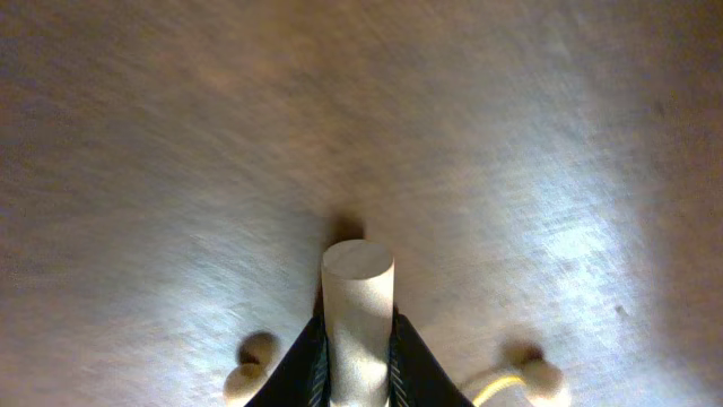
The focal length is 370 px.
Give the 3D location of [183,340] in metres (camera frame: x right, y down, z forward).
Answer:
(-0.047, 0.036, 0.097)

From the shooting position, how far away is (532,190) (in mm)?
81

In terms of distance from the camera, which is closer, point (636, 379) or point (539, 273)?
point (539, 273)

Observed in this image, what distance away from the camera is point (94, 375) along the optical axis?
0.334ft

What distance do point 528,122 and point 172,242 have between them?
0.081m

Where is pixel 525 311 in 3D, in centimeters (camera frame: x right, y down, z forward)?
(4.4, 2.9, 9.7)

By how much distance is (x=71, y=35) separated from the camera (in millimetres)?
63

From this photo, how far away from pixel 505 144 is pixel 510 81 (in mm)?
12

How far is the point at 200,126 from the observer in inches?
2.81

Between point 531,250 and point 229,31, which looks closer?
point 229,31

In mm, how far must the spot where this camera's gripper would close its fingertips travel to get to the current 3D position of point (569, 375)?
68

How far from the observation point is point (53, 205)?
78mm

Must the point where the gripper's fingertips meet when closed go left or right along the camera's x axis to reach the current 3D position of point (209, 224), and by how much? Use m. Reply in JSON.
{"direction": "left", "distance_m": 0.033}

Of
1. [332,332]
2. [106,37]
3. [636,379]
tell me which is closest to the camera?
[106,37]

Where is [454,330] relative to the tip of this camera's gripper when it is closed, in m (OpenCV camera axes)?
(0.026, 0.001, 0.004)

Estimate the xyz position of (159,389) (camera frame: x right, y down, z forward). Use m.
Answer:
(-0.058, 0.054, 0.105)

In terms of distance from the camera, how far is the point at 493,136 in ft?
0.245

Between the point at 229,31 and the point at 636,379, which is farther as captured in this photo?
the point at 636,379

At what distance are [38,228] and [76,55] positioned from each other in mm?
41

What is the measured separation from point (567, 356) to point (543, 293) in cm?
2.8

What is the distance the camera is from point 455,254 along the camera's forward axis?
3.45 inches

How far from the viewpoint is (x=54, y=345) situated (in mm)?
96

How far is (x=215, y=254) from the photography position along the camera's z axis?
8.5 cm

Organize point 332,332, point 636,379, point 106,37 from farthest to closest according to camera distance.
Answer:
point 636,379 > point 332,332 > point 106,37

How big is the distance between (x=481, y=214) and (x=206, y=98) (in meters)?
0.062

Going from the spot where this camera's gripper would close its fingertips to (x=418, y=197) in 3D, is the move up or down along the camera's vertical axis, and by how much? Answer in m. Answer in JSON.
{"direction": "up", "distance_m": 0.035}
